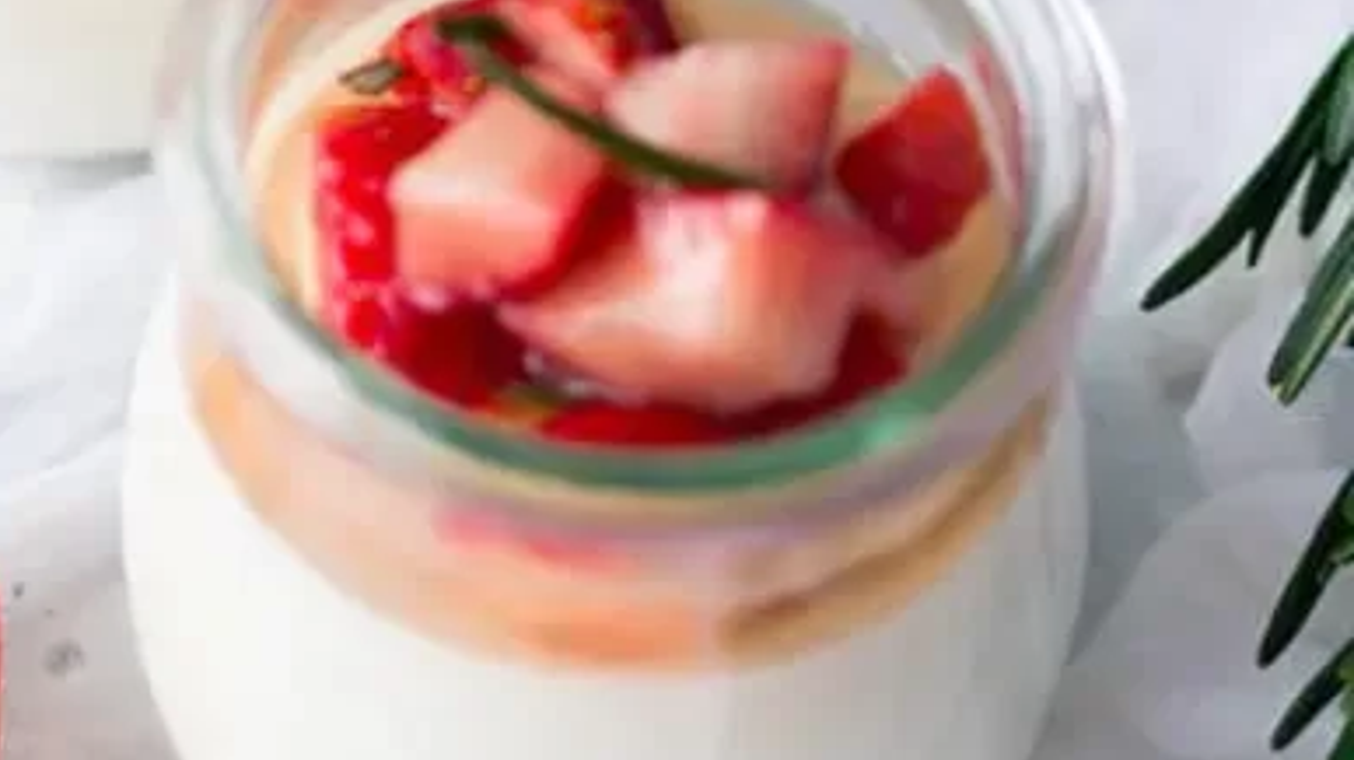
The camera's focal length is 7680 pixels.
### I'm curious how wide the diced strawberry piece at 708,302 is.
1.6 cm

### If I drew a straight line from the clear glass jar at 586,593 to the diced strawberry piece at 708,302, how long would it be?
2.4 cm

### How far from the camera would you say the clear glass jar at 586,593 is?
56.1 cm

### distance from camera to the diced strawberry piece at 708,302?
55.4 cm

